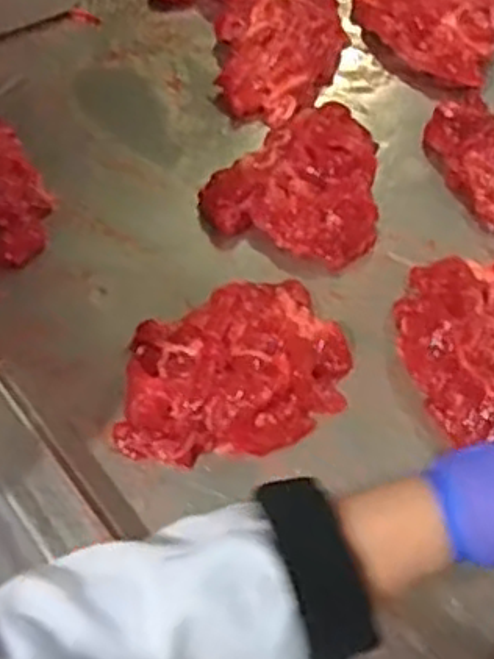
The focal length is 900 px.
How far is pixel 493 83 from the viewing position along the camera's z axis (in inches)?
32.41

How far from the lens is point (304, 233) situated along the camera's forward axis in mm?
704

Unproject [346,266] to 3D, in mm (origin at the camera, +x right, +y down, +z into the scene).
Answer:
(79, -51, 709)

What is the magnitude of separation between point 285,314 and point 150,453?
0.450 feet

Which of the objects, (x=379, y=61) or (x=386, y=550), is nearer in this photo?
(x=386, y=550)

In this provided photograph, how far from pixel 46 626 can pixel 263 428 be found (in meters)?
0.300

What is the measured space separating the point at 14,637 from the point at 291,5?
0.628 m

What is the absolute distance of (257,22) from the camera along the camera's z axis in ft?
2.616

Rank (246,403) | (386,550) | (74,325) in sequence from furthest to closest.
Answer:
(74,325)
(246,403)
(386,550)

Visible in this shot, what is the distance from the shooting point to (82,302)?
0.712 meters

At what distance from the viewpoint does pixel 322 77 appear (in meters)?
0.793

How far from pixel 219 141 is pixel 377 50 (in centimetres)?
18.1

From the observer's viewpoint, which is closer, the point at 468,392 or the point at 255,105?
the point at 468,392

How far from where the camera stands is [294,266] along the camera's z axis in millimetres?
710

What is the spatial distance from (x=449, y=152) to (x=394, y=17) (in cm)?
15.1

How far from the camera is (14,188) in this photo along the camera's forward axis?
72.0 cm

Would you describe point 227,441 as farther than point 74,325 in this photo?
No

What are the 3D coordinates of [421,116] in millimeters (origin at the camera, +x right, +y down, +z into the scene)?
(160, -196, 807)

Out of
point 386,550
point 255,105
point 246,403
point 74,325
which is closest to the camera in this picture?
point 386,550

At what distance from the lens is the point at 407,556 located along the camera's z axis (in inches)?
14.26

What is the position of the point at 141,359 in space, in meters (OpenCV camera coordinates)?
(-0.076, 0.022, 0.658)

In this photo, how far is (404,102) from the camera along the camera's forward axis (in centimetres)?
81.0

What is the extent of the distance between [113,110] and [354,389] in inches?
13.50
